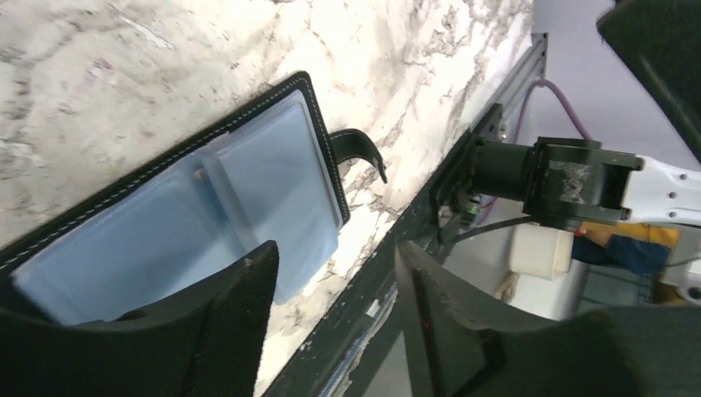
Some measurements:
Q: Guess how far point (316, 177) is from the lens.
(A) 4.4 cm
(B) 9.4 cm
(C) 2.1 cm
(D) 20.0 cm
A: D
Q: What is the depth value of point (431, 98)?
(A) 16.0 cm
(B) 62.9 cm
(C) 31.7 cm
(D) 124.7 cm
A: C
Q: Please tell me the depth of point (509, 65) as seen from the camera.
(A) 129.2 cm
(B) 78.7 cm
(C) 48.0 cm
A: C
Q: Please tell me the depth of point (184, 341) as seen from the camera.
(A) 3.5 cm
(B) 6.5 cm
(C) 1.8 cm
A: B
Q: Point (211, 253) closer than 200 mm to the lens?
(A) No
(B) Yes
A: B
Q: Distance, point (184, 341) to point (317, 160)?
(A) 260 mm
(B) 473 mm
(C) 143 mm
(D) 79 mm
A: C
